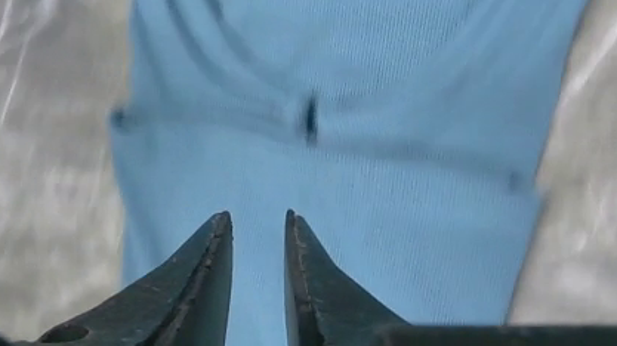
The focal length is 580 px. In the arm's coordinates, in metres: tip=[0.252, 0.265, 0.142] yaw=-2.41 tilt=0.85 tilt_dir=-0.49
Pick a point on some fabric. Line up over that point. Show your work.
Fabric: at (355, 70)
Going straight down, the gripper lands at: (373, 172)
Error right in the picture ≈ -0.008 m
Error up in the picture ≈ 0.048 m
Picture right, in the arm's axes = (cos(yaw), sin(yaw)) = (cos(-2.41), sin(-2.41)) = (-0.744, -0.668)
Picture up, in the arm's axes = (-sin(yaw), cos(yaw)) = (0.668, -0.744)
Move = error right * picture right + error up * picture up = -0.008 * (-0.744, -0.668) + 0.048 * (0.668, -0.744) = (0.038, -0.030) m
Target = tip + move = (0.252, 0.265) + (0.038, -0.030) = (0.290, 0.235) m
Length of the move = sqrt(0.038^2 + (-0.030)^2) = 0.048 m
Lined up to begin with (within 0.02 m)? 0.048 >= 0.02, so no
